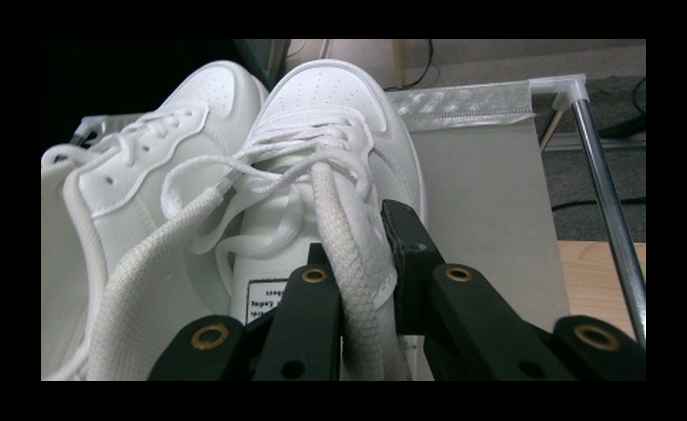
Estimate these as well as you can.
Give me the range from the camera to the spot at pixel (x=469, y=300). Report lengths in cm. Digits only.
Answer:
6.3
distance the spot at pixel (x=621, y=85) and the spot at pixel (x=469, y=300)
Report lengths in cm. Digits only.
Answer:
148.9
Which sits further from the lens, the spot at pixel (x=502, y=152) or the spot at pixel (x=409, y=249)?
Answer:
spot at pixel (x=502, y=152)
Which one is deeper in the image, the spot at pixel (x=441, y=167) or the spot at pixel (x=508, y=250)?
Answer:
spot at pixel (x=441, y=167)
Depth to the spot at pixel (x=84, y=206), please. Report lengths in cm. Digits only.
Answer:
12.9
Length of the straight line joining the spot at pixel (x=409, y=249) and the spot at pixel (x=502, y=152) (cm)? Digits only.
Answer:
16.8
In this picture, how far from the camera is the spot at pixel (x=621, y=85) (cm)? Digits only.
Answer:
109.8
